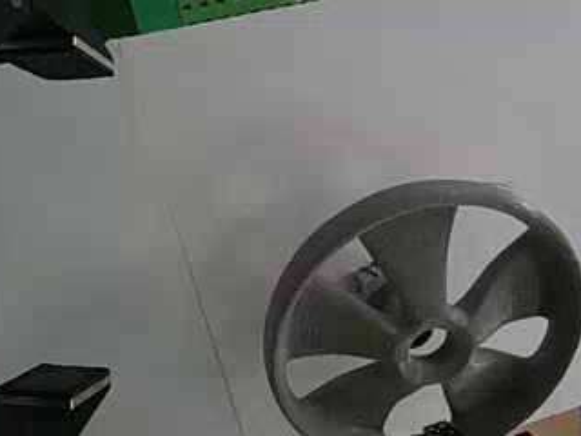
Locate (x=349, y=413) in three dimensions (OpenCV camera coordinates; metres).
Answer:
(0.058, 0.192, 0.380)

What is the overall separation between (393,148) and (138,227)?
0.937 feet

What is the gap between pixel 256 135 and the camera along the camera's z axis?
408mm

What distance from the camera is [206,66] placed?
1.272ft

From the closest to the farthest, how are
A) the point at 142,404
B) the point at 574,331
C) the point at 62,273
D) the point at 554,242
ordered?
1. the point at 554,242
2. the point at 574,331
3. the point at 62,273
4. the point at 142,404

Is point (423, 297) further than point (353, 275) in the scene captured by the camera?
No

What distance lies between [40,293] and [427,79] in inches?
18.46

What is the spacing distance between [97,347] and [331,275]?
27.1 centimetres

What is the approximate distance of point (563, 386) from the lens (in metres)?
0.538

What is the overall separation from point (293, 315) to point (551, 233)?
22.3 centimetres

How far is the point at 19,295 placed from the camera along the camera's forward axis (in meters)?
0.410

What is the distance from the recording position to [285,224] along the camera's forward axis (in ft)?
1.418

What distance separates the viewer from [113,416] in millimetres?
451

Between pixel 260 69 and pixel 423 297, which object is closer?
pixel 423 297

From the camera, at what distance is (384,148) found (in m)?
0.430

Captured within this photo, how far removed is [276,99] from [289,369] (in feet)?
1.021

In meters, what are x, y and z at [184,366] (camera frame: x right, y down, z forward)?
(-0.121, 0.170, 0.450)

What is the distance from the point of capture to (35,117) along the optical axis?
14.85 inches

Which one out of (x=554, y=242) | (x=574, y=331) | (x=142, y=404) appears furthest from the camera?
(x=142, y=404)

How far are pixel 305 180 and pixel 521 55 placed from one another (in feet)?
0.919

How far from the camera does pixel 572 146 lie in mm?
461

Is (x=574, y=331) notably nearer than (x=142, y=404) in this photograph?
Yes

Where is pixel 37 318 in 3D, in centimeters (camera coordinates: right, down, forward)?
(-26.7, 10.7, 41.7)
